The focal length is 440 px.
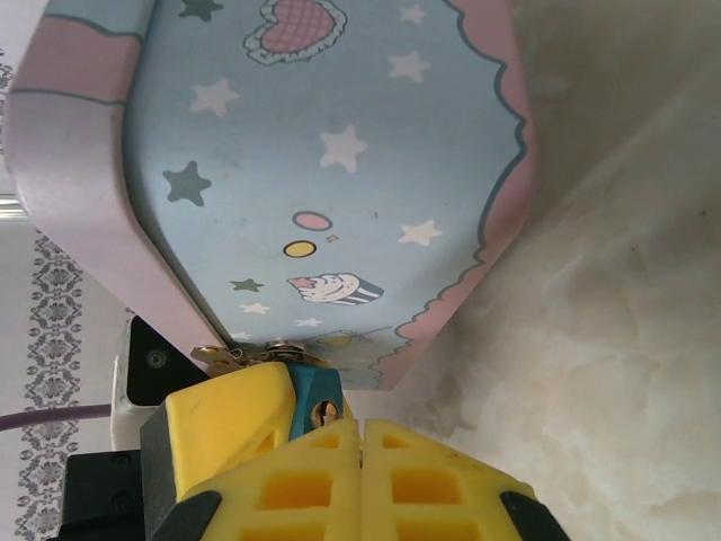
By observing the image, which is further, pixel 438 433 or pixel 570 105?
pixel 438 433

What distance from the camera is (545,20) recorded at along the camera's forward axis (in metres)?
0.136

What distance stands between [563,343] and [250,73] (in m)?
0.121

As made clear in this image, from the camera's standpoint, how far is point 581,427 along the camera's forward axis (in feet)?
0.442

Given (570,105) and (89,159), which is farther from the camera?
(570,105)

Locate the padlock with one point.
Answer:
[306, 389]

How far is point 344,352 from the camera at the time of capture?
13.2 cm

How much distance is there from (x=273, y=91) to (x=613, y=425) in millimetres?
124

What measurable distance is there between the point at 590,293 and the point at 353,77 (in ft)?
0.320

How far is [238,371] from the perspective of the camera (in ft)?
0.401

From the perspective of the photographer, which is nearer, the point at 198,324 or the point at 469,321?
the point at 198,324

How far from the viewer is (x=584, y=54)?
0.124m

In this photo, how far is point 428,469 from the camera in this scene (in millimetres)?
71

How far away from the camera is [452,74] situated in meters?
0.070

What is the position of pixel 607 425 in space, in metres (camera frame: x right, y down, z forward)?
(0.071, 0.043, 0.126)

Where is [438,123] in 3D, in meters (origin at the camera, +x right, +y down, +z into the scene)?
(0.012, -0.024, 0.069)

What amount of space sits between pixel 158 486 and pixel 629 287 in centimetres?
13.8

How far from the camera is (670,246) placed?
0.105 metres
